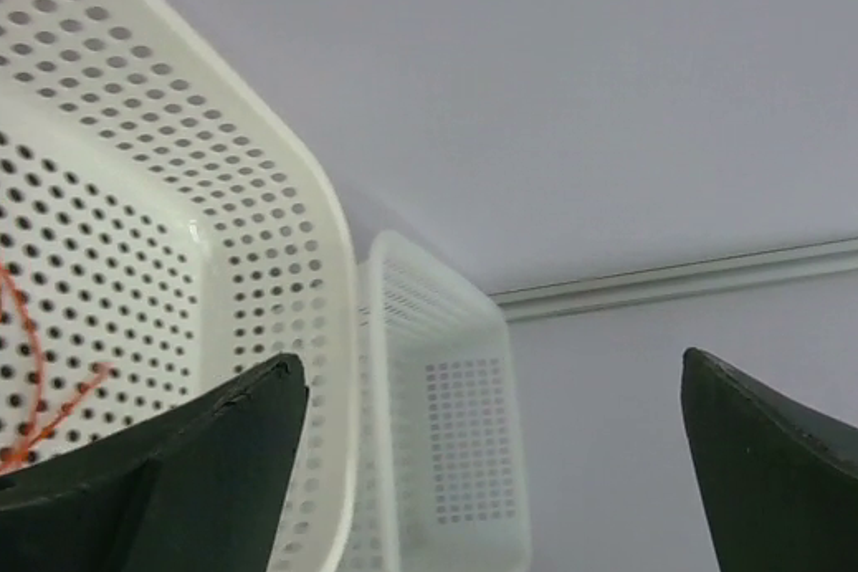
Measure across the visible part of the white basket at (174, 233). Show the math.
True span ~ 16.2 cm
Opposite edges: (19, 281), (336, 201)
Apparent span = sqrt((336 - 19)**2 + (281 - 201)**2) = 327 px
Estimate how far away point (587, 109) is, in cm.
37.5
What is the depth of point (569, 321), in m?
0.708
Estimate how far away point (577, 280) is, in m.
0.685
